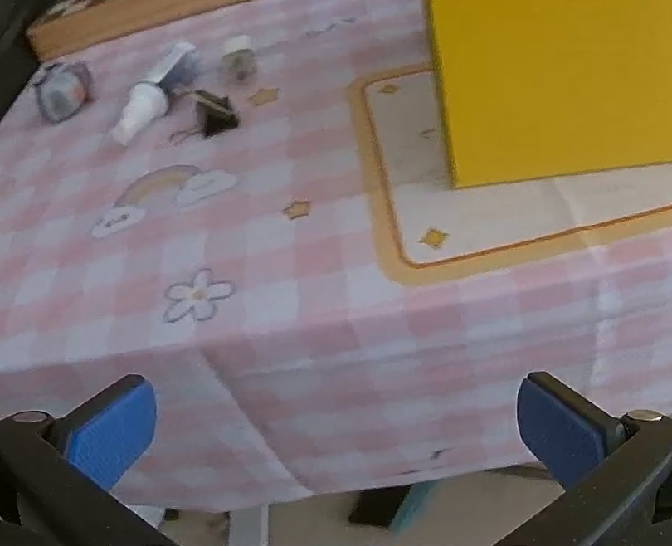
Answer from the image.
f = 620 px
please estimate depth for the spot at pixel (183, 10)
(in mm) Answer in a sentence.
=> Measured from the camera, the spot at pixel (183, 10) is 599 mm away.
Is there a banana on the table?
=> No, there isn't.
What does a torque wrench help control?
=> It helps control how tightly a bolt or nut is turned.
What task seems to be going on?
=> The open gripper seems to be getting ready to handle items on a table.
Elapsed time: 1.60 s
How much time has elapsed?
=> The elapsed time is 1.60 s.
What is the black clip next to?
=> The black clip is next to a white tube-like item.
